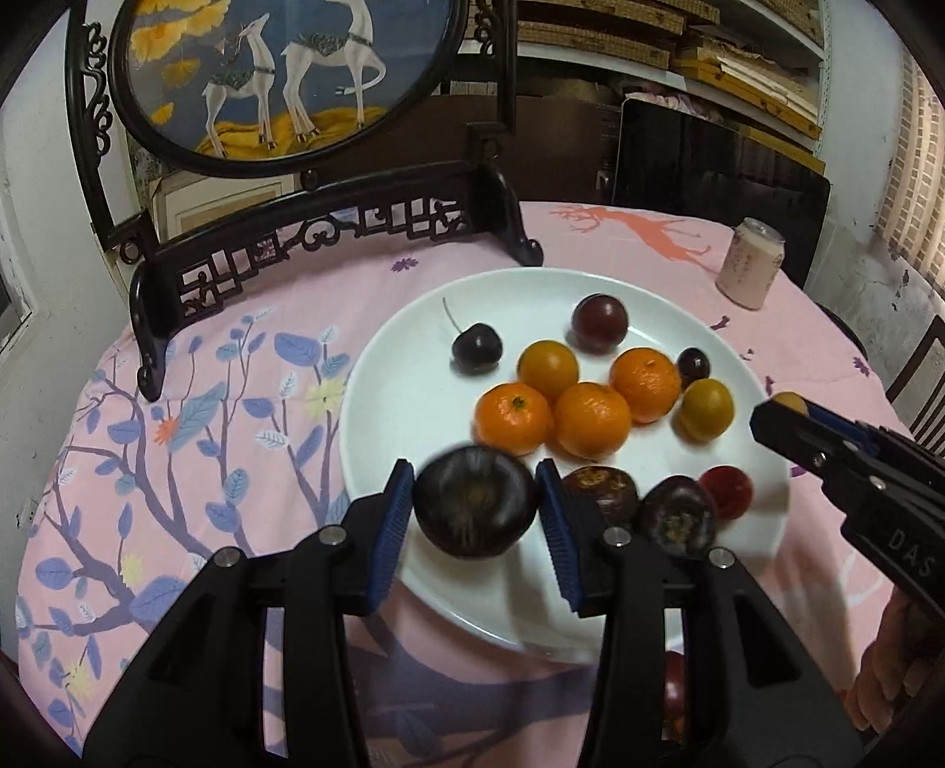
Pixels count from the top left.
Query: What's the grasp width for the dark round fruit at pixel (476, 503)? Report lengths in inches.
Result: That'd be about 1.5 in.
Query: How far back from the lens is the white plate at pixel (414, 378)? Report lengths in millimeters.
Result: I'd estimate 213 mm.
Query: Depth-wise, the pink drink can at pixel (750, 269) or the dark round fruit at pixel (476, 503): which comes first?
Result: The dark round fruit, by the look of it.
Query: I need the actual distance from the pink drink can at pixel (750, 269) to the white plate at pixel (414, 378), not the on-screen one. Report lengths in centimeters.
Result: I get 35.7 cm.
